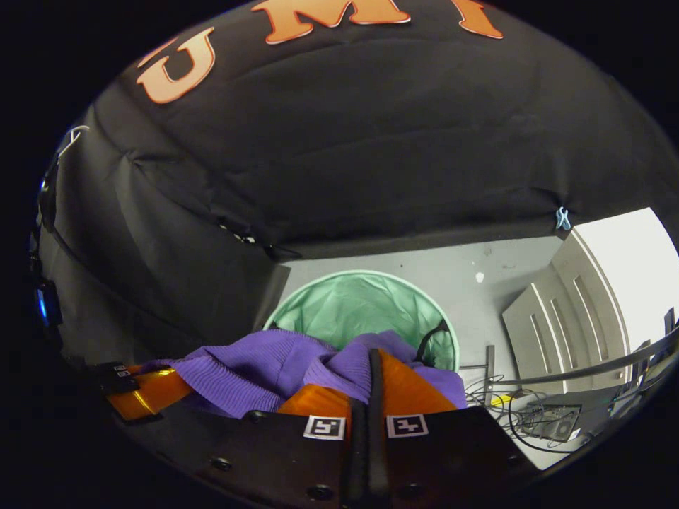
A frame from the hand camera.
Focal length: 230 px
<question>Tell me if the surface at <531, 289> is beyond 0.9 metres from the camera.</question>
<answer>No.</answer>
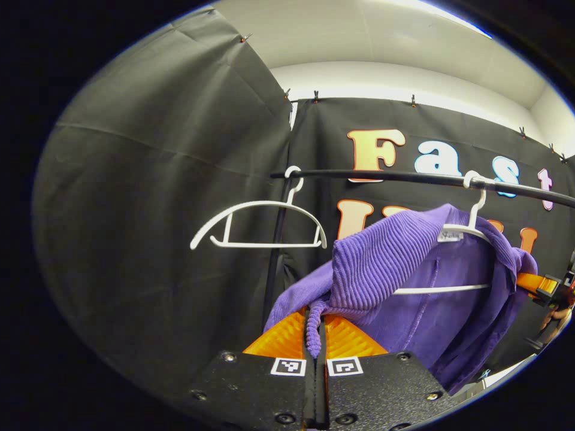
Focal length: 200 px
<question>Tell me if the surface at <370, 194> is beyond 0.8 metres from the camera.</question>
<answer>No.</answer>
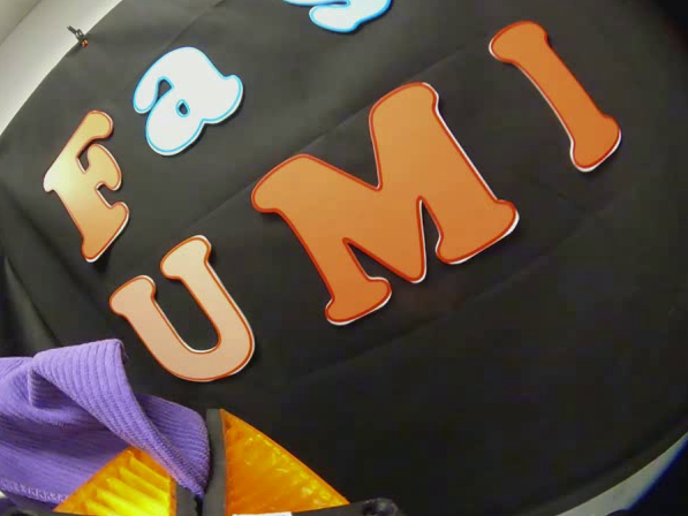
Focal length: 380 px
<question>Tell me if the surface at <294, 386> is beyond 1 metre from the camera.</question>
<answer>No.</answer>
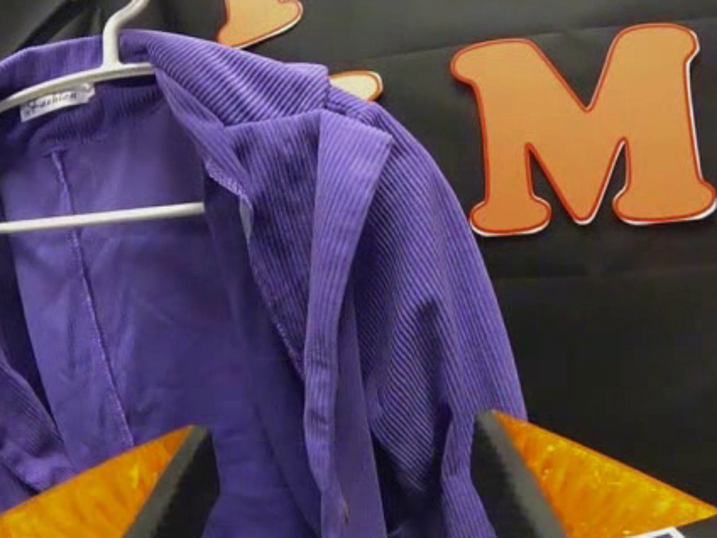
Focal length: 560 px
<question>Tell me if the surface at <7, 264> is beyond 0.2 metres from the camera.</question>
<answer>Yes.</answer>
